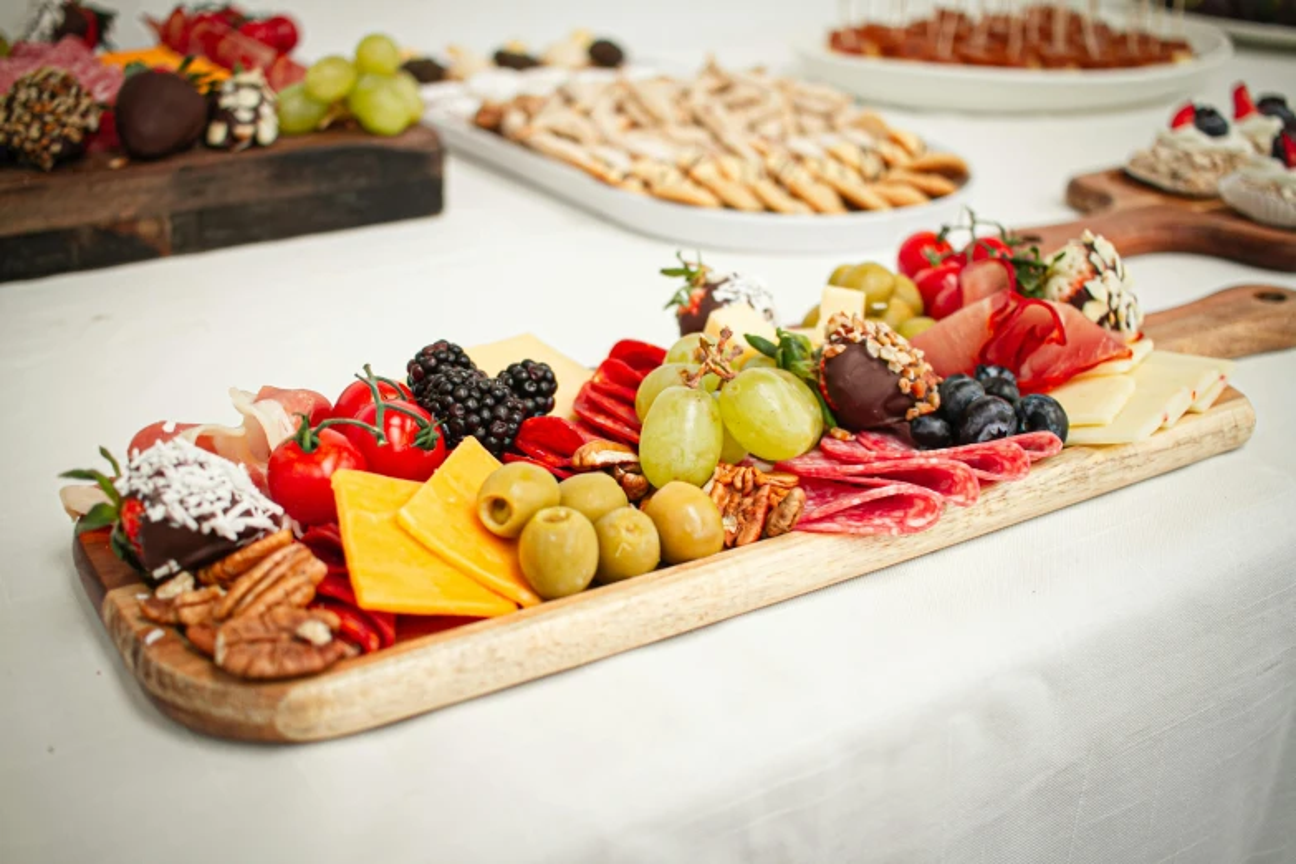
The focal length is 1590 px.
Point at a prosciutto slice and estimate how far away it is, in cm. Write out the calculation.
Position in the image: (1020, 341)
Edges: (916, 336), (1128, 346)
Apparent size = √((1128 − 916)² + (346 − 336)²) = 212 px
Real size ≈ 8.0 cm
Depth = focal length × real size ÷ apparent size = 1590 × 8.0 ÷ 212 = 60.0 cm
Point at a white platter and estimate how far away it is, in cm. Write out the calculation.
Position in the image: (677, 216)
Edges: (424, 116), (950, 220)
Apparent size = √((950 − 424)² + (220 − 116)²) = 536 px
Real size ≈ 29.7 cm
Depth = focal length × real size ÷ apparent size = 1590 × 29.7 ÷ 536 = 88.1 cm
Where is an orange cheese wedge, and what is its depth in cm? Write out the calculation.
Position in the image: (399, 555)
Edges: (333, 475), (470, 616)
Apparent size = √((470 − 333)² + (616 − 475)²) = 197 px
Real size ≈ 5.9 cm
Depth = focal length × real size ÷ apparent size = 1590 × 5.9 ÷ 197 = 47.6 cm
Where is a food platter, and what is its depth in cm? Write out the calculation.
Position in the image: (603, 608)
Edges: (156, 699), (1248, 434)
Apparent size = √((1248 − 156)² + (699 − 434)²) = 1124 px
Real size ≈ 33.4 cm
Depth = focal length × real size ÷ apparent size = 1590 × 33.4 ÷ 1124 = 47.2 cm
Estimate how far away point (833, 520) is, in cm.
52.0
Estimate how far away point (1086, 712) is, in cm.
51.4
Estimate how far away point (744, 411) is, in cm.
52.8
